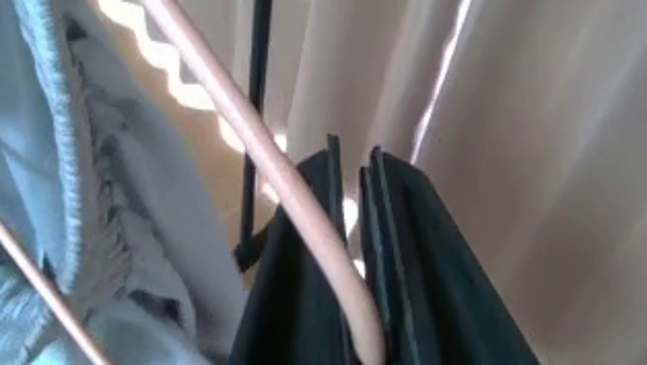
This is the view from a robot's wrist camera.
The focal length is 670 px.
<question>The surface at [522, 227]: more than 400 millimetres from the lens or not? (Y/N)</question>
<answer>Y.</answer>
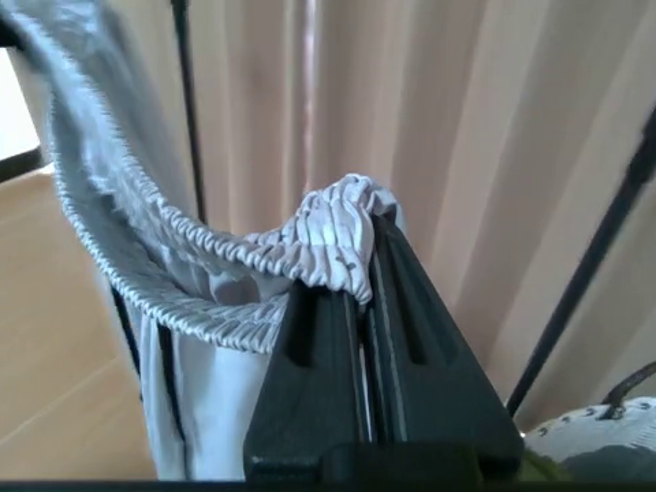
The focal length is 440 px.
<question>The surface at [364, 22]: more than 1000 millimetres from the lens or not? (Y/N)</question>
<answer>N.</answer>
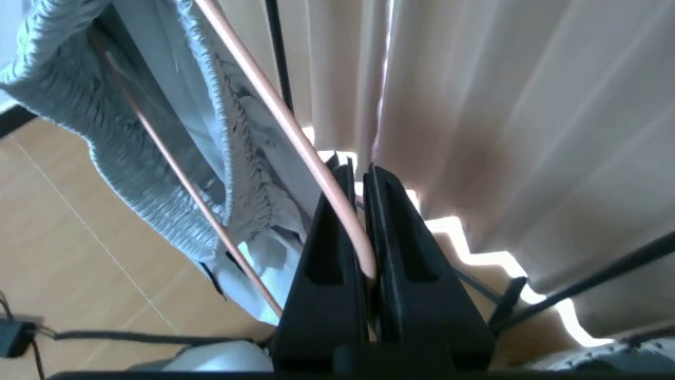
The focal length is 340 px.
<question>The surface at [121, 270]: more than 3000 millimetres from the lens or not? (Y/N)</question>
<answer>N.</answer>
